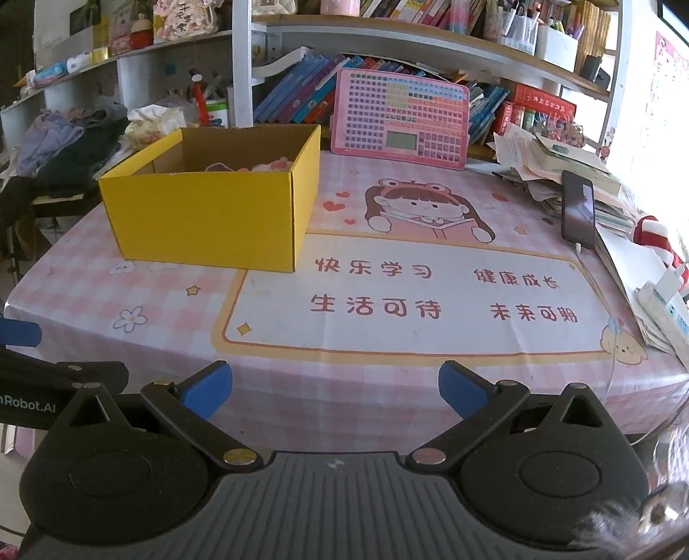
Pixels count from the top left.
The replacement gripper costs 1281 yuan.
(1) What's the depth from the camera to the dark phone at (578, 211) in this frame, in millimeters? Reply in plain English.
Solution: It's 458 millimetres away.
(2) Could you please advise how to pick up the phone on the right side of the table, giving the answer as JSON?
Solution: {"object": "phone", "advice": "Grip it gently by its side edges, avoid pressing on the screen, and take care not to tug the cable near it."}
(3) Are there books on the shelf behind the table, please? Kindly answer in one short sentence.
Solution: Yes, there are books on the shelf.
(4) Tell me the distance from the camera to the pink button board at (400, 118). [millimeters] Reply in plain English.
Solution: Close to 650 millimetres.
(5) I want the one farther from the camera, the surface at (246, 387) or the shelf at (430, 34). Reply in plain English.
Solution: The shelf at (430, 34), it's more distant.
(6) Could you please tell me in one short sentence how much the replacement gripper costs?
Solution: The replacement gripper costs 1281 yuan.
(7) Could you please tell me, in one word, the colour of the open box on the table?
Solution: Yellow
